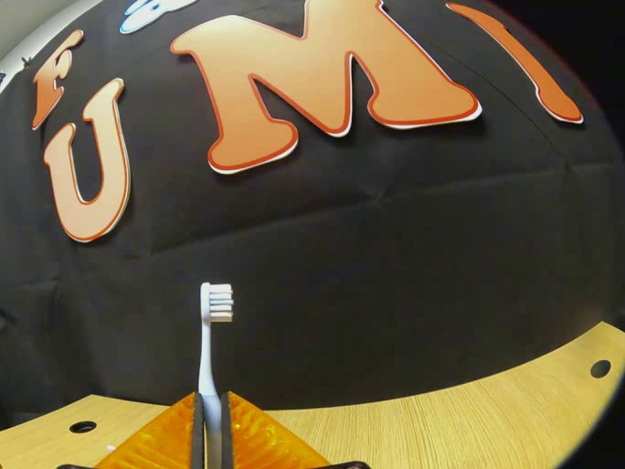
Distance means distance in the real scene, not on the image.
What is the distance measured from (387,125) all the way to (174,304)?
39.5cm

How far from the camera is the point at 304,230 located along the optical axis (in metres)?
0.34

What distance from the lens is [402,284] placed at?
1.070ft

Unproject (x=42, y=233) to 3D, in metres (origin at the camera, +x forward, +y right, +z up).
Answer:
(0.462, -0.605, 0.026)

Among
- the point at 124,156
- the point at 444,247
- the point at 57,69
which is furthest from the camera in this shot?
the point at 57,69

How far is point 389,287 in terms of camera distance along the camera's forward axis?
32.9 centimetres

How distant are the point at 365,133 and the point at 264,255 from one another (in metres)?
0.21

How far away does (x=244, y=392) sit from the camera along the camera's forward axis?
0.37 m

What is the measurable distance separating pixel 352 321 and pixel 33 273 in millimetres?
704

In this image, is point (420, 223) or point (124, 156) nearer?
point (420, 223)

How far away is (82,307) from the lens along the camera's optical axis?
43.1 centimetres

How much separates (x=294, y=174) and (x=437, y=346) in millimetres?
291

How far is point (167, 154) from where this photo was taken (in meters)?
0.36

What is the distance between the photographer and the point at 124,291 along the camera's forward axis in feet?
1.31

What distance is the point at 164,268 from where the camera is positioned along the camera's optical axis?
379 mm

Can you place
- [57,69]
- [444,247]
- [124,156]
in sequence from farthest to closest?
[57,69], [124,156], [444,247]

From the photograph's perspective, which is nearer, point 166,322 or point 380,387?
point 380,387

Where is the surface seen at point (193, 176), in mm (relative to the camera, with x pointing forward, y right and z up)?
(358, -151, 90)

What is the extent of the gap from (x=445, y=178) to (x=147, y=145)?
0.40 m

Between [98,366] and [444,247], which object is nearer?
[444,247]

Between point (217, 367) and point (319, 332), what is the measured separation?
0.17 m

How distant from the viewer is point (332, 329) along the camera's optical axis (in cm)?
34.3

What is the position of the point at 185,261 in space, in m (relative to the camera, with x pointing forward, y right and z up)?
(0.370, -0.171, -0.040)
